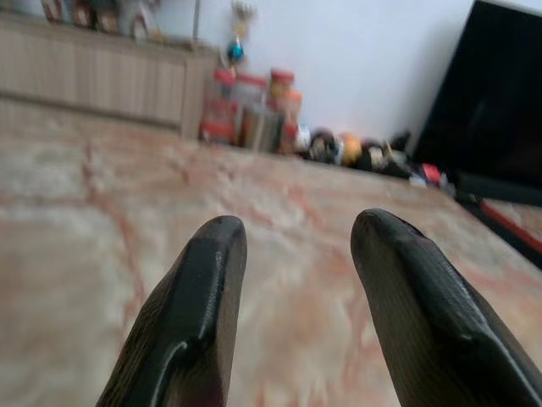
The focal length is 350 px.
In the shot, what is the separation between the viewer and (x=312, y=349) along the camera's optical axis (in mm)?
299

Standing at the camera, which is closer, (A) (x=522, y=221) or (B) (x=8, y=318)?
(B) (x=8, y=318)

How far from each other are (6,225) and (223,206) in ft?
0.85

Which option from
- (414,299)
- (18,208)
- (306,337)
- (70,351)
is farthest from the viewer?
(18,208)

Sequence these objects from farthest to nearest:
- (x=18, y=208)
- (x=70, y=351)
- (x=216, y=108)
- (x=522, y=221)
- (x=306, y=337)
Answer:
(x=216, y=108) → (x=522, y=221) → (x=18, y=208) → (x=306, y=337) → (x=70, y=351)

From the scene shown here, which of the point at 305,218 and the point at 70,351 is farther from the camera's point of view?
the point at 305,218

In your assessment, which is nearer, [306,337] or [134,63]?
[306,337]

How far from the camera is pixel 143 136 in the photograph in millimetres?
734

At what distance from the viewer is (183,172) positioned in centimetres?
59.8

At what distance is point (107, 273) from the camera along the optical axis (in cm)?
33.2

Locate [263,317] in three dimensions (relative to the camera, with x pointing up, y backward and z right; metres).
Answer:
(-0.109, -0.322, -0.011)

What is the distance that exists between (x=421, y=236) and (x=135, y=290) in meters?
0.30

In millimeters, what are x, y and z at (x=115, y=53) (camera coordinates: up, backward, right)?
(356, -814, -384)

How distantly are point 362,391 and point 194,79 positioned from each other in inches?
33.32

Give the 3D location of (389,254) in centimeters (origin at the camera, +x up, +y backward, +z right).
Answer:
(-1.2, -7.8, 2.6)

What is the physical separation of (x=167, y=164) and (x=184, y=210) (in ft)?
0.59

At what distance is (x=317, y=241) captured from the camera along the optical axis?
47.6 cm

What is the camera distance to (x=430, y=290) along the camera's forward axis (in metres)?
0.06

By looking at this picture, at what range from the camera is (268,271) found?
38.8cm

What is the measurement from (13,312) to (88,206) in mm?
186

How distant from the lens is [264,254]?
1.374ft

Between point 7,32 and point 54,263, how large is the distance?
30.52 inches

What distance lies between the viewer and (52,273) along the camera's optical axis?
31.8 centimetres
